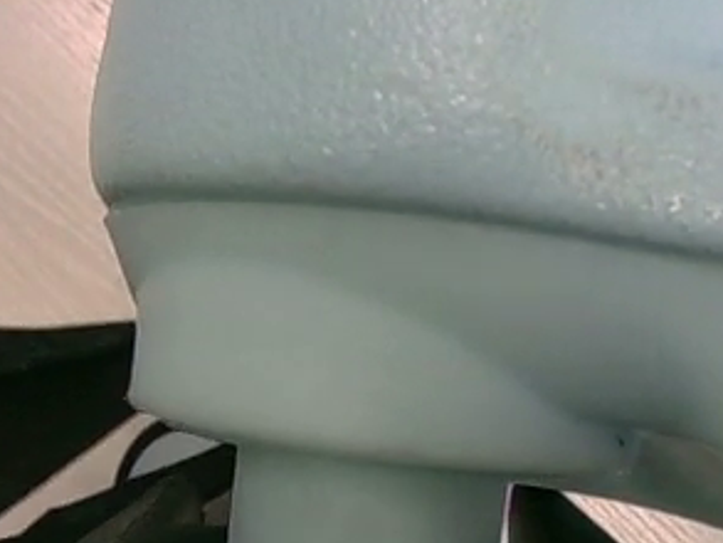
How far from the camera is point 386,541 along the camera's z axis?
8.1 cm

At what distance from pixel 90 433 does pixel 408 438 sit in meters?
0.144

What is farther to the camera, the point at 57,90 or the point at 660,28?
the point at 57,90

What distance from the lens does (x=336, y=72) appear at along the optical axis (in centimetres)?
7.2

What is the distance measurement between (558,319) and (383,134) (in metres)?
0.019

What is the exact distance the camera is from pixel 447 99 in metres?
0.070

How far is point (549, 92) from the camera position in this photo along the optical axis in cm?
7.1

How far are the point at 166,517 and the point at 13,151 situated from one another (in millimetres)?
227

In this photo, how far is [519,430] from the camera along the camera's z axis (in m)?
0.077

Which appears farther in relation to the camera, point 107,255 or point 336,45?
point 107,255

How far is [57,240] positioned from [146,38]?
10.02 inches

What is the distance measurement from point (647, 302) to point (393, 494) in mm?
26

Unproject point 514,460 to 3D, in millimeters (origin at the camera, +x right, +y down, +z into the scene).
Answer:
(12, 15, 78)

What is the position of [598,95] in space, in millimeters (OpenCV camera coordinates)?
(17, -13, 71)

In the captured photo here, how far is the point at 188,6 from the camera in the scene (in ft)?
0.246

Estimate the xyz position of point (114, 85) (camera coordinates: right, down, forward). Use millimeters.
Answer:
(-19, -14, 77)

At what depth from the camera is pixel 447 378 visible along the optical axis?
0.249 feet

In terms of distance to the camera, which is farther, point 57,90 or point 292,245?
point 57,90

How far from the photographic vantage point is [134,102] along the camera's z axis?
0.075 metres

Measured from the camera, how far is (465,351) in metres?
0.076

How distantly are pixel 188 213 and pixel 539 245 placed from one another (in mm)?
27
